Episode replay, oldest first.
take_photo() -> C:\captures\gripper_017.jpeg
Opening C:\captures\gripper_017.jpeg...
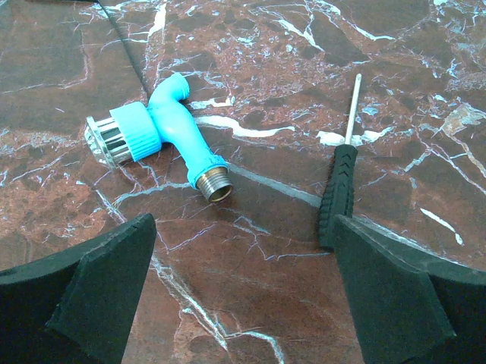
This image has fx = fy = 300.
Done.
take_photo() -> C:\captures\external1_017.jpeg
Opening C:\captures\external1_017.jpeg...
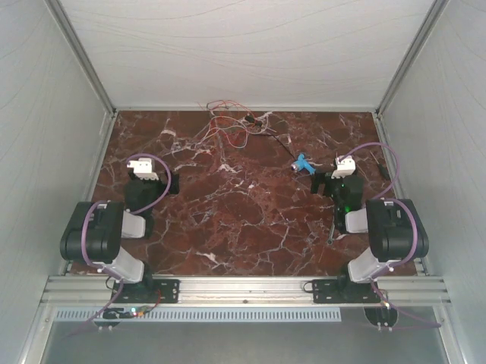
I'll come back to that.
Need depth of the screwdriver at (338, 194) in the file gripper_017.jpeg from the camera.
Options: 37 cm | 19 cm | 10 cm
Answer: 19 cm
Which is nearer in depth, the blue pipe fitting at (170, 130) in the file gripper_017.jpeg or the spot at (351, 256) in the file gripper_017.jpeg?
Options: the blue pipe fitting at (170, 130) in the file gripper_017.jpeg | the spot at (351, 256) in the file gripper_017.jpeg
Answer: the spot at (351, 256) in the file gripper_017.jpeg
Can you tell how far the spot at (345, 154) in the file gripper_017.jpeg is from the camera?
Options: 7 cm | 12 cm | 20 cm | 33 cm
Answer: 20 cm
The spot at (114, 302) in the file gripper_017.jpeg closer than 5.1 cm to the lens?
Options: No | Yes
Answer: No
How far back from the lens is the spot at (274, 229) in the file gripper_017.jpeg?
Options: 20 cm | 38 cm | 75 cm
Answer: 20 cm
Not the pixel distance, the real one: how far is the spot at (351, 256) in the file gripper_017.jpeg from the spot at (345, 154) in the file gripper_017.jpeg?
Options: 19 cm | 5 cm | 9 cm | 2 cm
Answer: 9 cm
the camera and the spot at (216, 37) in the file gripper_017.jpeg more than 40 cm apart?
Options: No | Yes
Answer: No
